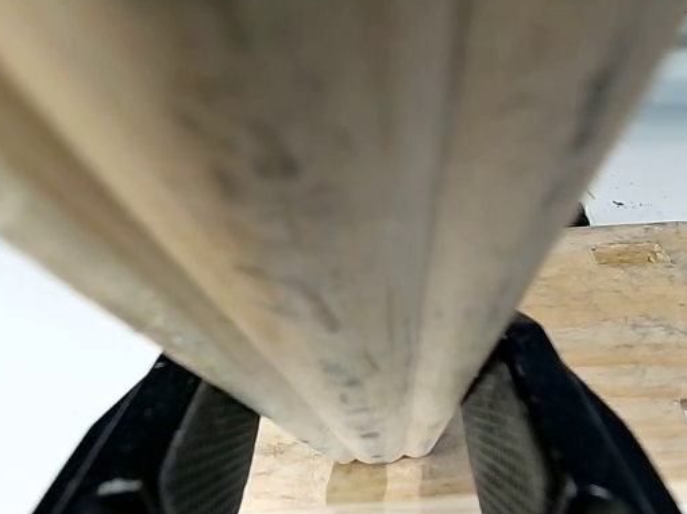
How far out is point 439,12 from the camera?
3.0 centimetres

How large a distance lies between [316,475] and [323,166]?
4.37 inches

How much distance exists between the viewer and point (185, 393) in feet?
0.20

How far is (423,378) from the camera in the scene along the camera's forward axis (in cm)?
6.5

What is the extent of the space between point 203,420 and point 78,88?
0.05 meters

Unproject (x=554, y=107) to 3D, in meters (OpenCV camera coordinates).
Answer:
(0.018, -0.013, 0.034)

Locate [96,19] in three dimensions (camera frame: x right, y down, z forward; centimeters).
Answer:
(-1.8, -1.7, 3.2)

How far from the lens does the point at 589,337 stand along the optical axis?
13.7 centimetres

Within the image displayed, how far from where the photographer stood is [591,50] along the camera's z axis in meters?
0.03

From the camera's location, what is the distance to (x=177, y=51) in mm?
33

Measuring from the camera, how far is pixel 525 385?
0.189ft

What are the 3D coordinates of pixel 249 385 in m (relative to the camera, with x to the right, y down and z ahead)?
(-0.015, 0.021, 0.066)

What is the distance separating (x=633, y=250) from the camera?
0.538 ft

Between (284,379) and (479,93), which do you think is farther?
(284,379)

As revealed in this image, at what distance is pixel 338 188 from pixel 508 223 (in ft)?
0.06

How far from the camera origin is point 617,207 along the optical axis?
26.2 centimetres

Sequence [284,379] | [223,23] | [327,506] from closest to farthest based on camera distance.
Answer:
1. [223,23]
2. [284,379]
3. [327,506]

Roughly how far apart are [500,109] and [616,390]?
5.09 inches

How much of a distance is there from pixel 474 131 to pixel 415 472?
0.365ft

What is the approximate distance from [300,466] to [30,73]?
11.8 centimetres

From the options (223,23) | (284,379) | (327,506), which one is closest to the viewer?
(223,23)

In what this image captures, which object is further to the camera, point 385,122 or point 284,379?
point 284,379

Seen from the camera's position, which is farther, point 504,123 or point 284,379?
point 284,379
